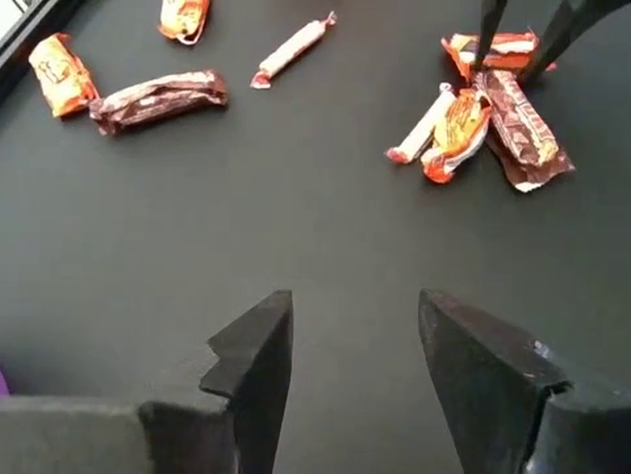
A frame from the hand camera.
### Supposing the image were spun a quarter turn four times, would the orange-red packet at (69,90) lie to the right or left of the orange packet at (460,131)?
left

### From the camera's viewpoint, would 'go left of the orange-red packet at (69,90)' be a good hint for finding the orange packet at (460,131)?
no

